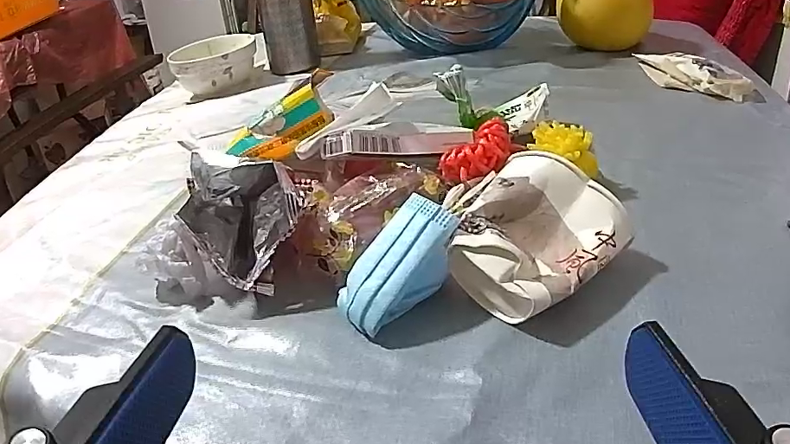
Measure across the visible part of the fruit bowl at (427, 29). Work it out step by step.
Actual span ≈ 22.1 cm
Opposite edges: (355, 0), (530, 13)
Apparent span = √((530 − 355)² + (13 − 0)²) = 175 px
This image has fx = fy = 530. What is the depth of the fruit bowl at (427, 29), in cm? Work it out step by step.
Depth = focal length × actual span / apparent span = 530 × 22.1 / 175 = 66.9 cm
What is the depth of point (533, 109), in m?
0.393
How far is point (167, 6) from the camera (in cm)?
245.2
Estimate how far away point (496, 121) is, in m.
0.319
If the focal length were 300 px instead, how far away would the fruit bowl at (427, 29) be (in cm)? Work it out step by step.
Depth = focal length × actual span / apparent span = 300 × 22.1 / 175 = 37.9 cm
